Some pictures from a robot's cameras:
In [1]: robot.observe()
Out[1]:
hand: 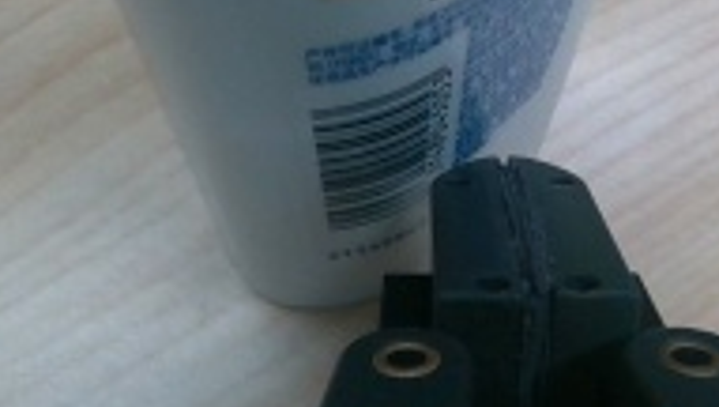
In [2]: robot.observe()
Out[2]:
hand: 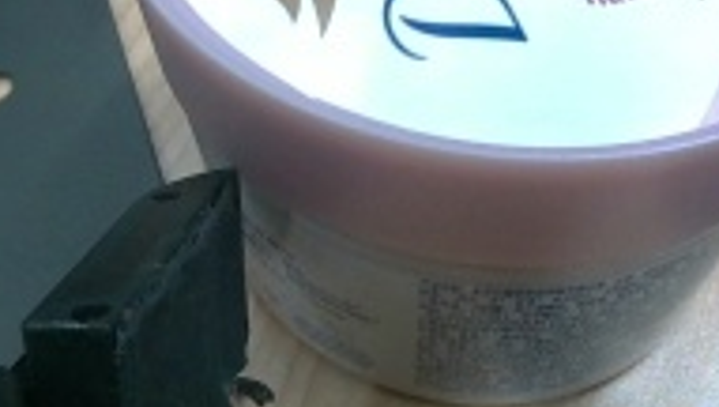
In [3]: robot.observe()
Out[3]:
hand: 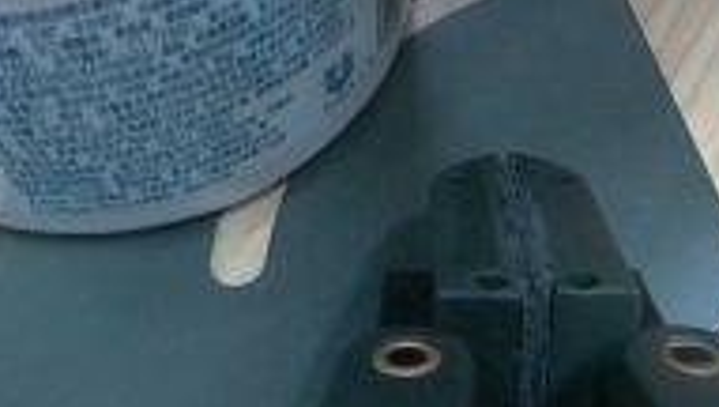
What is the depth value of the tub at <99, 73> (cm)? 8.7 centimetres
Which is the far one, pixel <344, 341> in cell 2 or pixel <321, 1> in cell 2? pixel <344, 341> in cell 2
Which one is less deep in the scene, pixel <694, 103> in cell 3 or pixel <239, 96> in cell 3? pixel <239, 96> in cell 3
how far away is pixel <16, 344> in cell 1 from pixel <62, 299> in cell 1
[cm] 0.9 centimetres
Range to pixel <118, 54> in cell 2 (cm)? 17.2 centimetres
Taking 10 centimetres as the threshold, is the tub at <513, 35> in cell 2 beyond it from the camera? nope
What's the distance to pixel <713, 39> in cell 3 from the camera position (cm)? 13.2 centimetres
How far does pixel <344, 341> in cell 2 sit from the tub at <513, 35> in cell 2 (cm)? 5.4 centimetres
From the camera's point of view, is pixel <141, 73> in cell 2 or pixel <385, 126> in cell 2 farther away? pixel <141, 73> in cell 2
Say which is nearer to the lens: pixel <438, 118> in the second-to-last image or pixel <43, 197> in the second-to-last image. pixel <438, 118> in the second-to-last image
